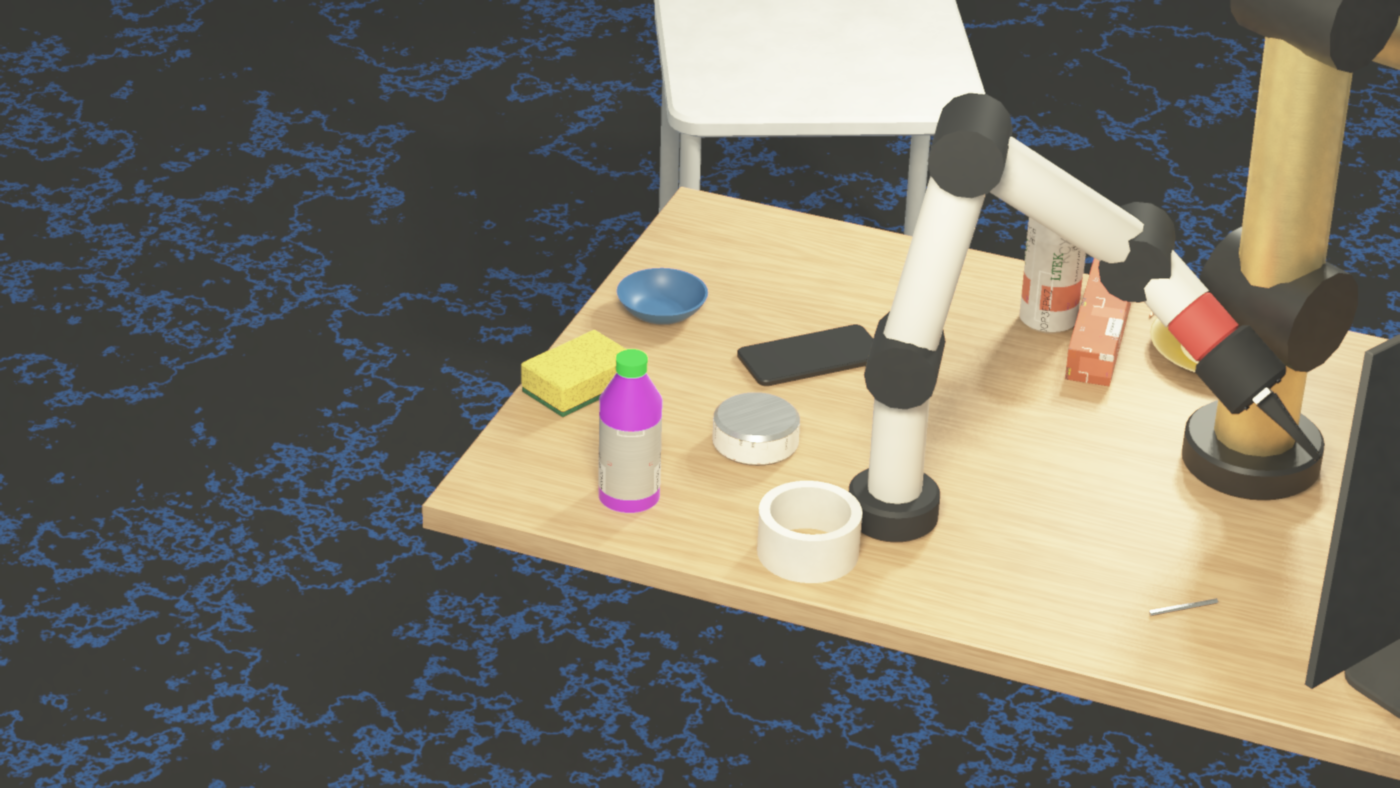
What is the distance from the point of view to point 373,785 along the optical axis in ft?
11.624

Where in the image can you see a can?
[756,429]

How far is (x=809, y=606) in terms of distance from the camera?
8.891ft

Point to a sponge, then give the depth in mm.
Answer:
(571, 373), 2952 mm

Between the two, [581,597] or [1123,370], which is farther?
[581,597]

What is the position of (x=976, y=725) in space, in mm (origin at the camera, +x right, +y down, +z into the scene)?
(342, 410, 3668)

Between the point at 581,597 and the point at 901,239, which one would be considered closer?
the point at 901,239

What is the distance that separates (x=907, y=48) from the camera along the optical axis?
4190 millimetres

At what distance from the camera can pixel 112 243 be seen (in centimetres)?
457.4

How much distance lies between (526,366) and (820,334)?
0.321m

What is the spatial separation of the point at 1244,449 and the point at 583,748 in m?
1.070

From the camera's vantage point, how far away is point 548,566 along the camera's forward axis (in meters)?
3.916

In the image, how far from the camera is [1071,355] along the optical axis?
3.014 metres

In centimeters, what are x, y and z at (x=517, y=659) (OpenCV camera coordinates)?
(-23.1, 33.6, 375.1)

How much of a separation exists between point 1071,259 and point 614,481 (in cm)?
57.1

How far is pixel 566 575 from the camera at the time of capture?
3900 millimetres

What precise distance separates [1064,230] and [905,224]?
1.910m

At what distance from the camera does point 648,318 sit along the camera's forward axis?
3.072 meters

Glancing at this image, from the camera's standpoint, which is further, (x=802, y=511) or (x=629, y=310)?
(x=629, y=310)
